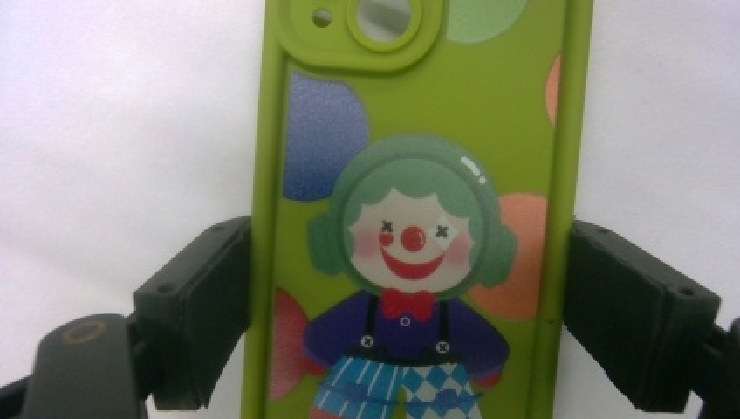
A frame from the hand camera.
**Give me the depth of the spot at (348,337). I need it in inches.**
3.3

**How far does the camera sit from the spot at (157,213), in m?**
0.109

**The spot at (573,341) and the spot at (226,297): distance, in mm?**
84

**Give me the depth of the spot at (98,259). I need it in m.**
0.111

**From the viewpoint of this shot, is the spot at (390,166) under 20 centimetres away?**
Yes

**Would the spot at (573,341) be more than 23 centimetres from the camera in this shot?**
No

